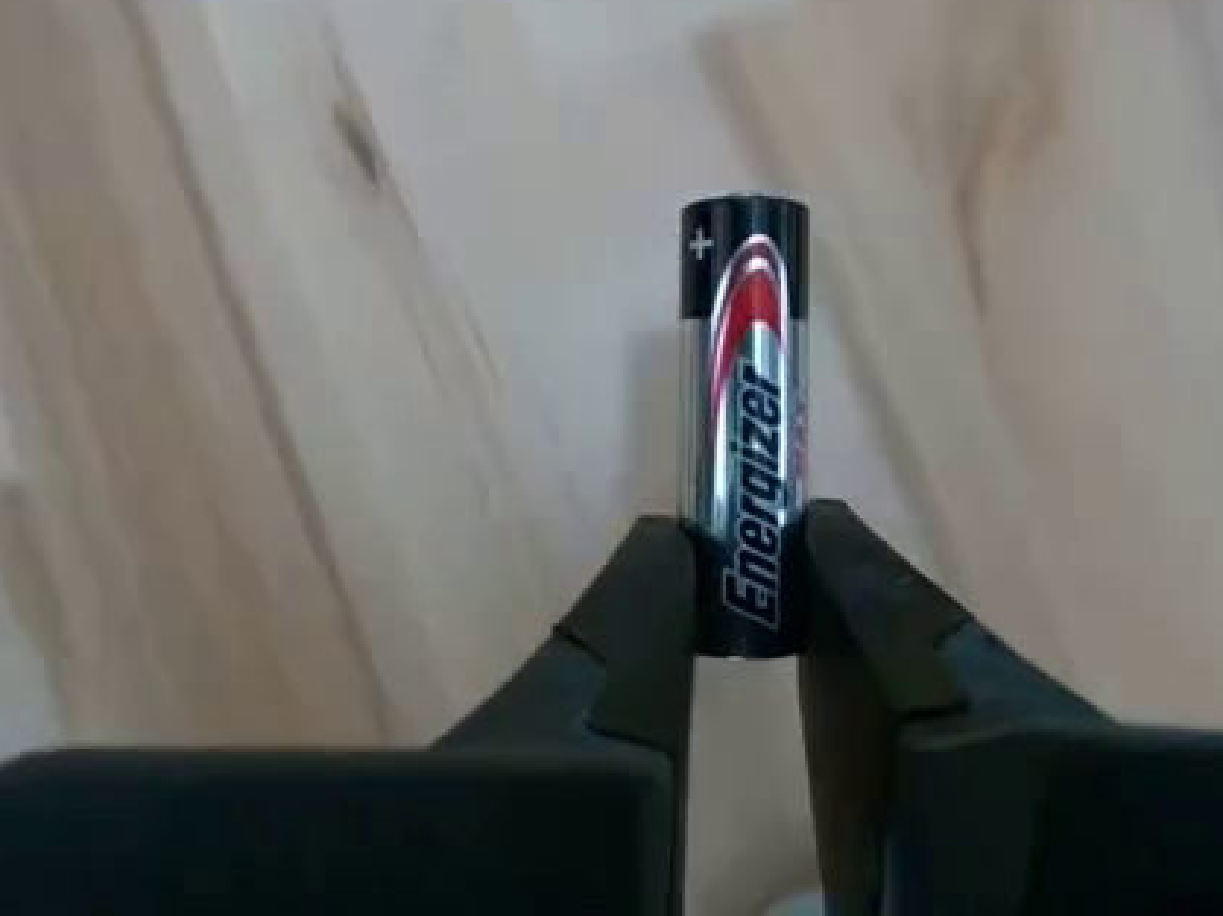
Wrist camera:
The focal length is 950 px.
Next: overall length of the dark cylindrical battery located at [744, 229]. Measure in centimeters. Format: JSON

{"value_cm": 4.8}

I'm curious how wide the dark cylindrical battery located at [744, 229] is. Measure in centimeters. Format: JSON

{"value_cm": 1.3}

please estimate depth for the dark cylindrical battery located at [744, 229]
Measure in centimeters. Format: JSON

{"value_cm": 10.1}

